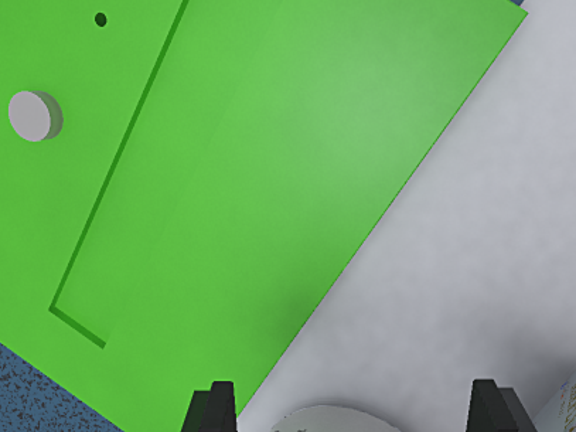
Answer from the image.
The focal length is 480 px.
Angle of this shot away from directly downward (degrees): 24
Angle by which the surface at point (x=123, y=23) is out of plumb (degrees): 90
